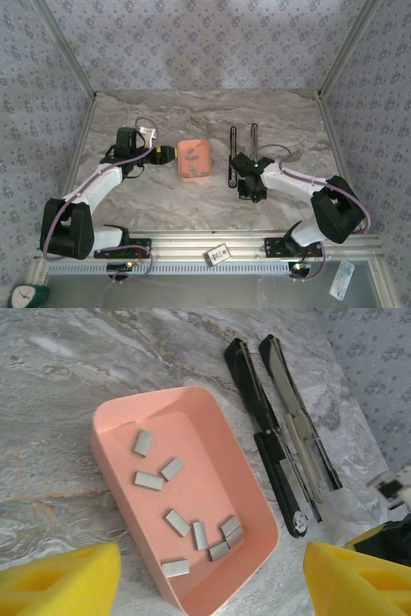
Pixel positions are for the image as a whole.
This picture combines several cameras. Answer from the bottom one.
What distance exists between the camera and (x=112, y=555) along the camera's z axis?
87mm

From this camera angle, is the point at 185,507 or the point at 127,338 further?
the point at 127,338

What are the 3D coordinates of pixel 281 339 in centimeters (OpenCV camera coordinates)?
(14.5, -24.5, 49.9)

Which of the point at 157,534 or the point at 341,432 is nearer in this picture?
the point at 157,534

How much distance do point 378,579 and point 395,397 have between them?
0.751 m

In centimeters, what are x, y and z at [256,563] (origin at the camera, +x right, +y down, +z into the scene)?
(4.4, 9.3, 23.3)

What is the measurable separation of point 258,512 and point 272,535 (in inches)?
1.05

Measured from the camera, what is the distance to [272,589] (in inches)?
11.33

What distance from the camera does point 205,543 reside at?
24.7 cm

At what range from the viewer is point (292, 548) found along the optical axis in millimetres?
328

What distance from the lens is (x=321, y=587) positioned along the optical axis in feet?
0.263

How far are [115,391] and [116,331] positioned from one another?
0.075m

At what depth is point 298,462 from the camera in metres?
0.399

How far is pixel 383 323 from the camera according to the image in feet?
2.060

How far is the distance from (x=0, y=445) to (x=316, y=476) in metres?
0.390

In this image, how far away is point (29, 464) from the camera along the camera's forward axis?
0.185 m

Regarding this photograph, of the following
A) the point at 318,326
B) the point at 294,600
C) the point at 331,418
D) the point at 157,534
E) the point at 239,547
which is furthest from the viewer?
the point at 318,326
